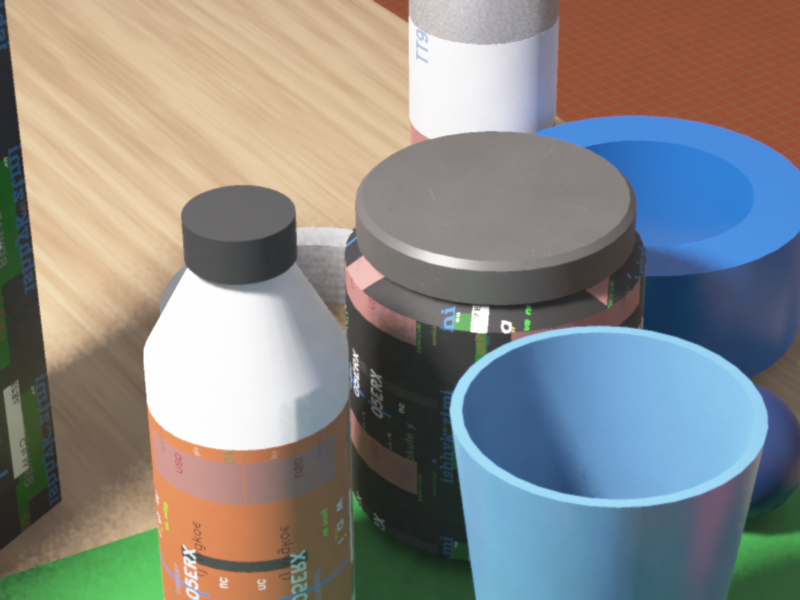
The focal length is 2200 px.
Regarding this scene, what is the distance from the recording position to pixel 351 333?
2.159 feet

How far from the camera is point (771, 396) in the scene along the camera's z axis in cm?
67.5

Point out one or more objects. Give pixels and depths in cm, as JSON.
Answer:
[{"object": "jar", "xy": [466, 291], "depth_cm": 61.8}]

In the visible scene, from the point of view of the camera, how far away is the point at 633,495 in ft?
2.00

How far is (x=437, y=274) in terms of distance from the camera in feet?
2.03

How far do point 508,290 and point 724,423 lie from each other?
7.6 cm

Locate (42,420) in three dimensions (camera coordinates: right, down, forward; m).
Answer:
(-0.111, 0.037, 0.683)

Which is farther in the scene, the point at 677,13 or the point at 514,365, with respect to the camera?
the point at 677,13

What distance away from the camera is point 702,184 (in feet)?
2.63

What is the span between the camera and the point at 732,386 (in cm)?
57.2

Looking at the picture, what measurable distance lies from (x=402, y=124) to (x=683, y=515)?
420mm

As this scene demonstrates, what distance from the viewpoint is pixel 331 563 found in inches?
24.21

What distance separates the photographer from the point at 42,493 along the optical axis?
69.3 centimetres

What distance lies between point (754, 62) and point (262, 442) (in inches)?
85.64

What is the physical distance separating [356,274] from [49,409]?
11.2 centimetres

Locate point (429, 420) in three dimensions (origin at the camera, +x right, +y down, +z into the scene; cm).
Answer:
(0.9, 3.5, 64.1)

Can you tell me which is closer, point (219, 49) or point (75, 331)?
point (75, 331)

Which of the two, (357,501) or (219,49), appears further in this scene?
(219,49)
